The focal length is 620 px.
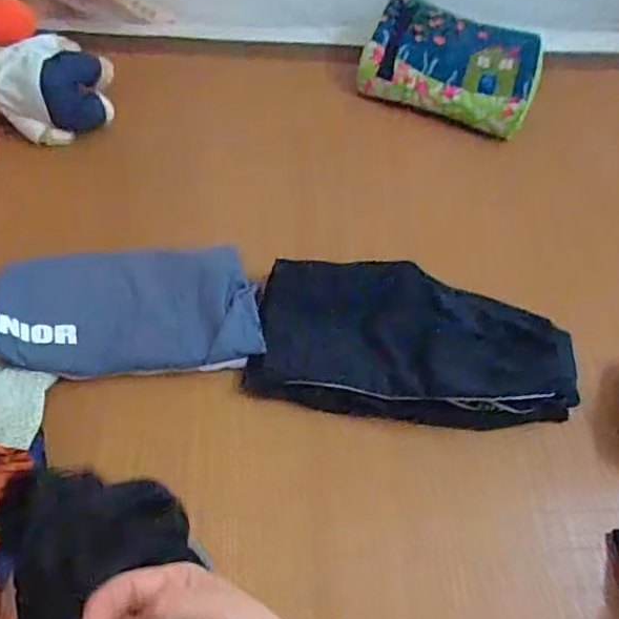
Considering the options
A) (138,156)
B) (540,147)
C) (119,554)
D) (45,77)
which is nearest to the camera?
(119,554)

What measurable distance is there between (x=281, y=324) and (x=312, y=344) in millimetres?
55

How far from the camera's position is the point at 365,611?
0.789m

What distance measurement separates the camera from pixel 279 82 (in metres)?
1.279

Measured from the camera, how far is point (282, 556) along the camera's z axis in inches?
31.30

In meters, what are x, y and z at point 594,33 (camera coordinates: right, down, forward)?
(0.749, -0.726, 1.692)

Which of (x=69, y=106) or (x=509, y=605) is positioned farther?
(x=69, y=106)

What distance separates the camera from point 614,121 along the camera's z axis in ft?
5.365

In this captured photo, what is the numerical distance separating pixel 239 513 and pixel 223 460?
0.242ft

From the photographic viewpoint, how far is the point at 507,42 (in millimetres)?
1336

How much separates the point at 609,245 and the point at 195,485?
3.452 ft

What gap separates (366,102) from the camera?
1308mm

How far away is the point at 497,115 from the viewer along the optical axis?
1248 millimetres

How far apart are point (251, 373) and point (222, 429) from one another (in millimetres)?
90

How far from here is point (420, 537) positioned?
2.720ft

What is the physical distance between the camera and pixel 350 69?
133.4 cm

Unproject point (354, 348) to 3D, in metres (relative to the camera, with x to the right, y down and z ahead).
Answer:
(0.067, 0.058, 0.923)

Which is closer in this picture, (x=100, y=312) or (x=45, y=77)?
(x=100, y=312)

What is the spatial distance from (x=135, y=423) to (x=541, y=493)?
576 millimetres

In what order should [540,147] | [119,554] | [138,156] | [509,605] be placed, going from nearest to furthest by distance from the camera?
[119,554] < [509,605] < [138,156] < [540,147]

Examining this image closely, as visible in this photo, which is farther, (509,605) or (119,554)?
(509,605)

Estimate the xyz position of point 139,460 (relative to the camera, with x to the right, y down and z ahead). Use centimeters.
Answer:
(-23.2, 20.7, 83.8)

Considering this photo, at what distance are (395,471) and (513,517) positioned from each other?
6.65 inches
